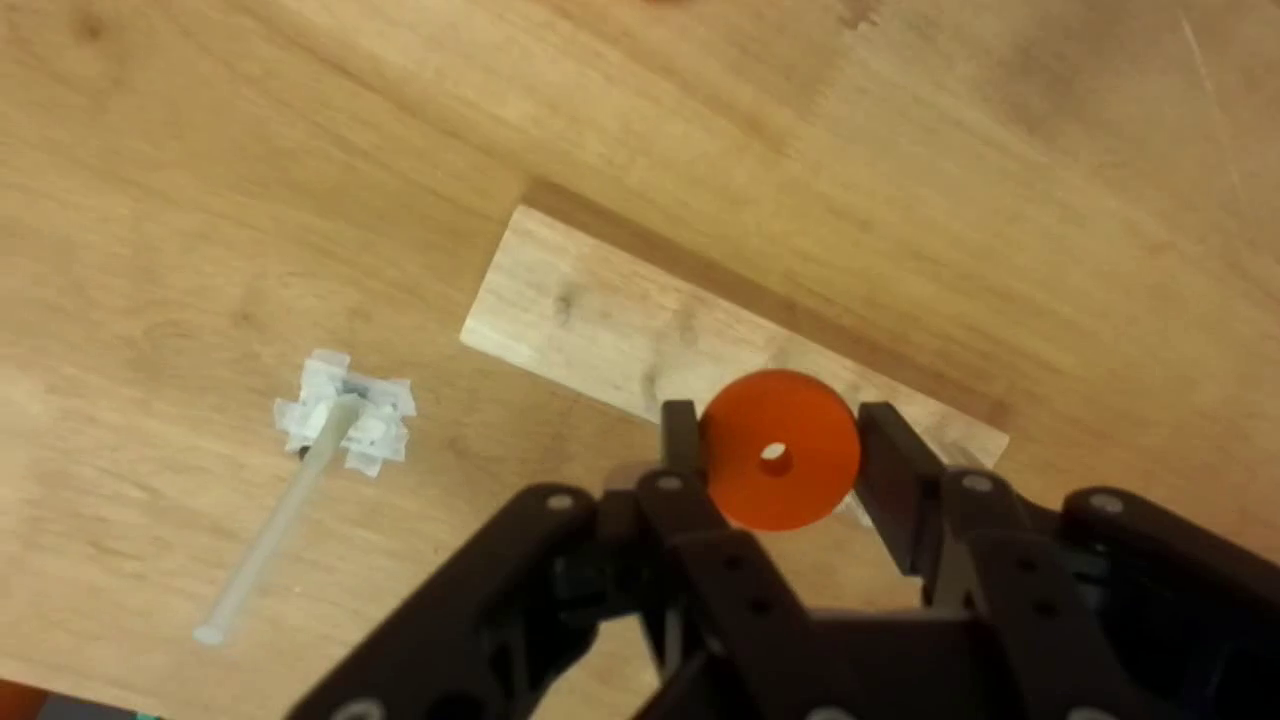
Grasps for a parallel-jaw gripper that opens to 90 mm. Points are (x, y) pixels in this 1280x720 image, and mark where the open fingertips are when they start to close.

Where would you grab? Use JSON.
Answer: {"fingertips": [[218, 517], [317, 554]]}

